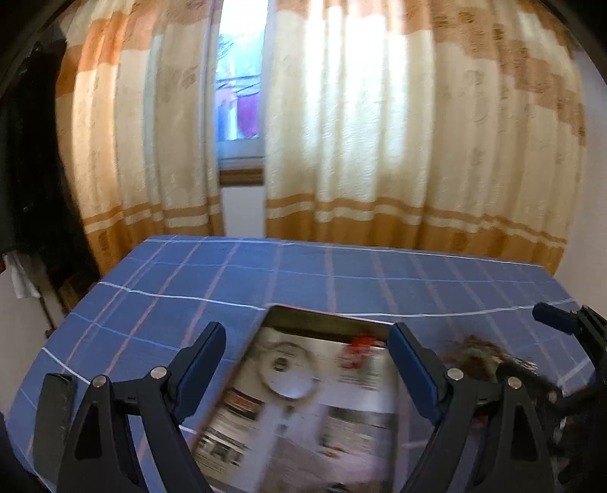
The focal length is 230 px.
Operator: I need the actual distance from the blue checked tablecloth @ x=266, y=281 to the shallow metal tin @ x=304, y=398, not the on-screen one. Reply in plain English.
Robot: My estimate is 200 millimeters.
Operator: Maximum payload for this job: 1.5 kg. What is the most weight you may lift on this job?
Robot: 1.5 kg.
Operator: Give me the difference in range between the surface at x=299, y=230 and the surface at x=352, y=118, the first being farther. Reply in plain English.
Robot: Estimated 225 millimeters.
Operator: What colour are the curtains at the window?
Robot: The curtains are cream with orange-tan bands.
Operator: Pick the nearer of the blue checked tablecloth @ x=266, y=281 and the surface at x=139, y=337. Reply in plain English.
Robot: The surface at x=139, y=337 is closest.
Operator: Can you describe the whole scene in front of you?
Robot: I'm facing a surface covered with a blue checked cloth, with a shallow open container holding printed papers and a round pale object. Behind it, patterned curtains hang over a window, with a narrow gap showing the outside. Dark clothing hangs on the left, and there are dark gripper parts at the edges of my view.
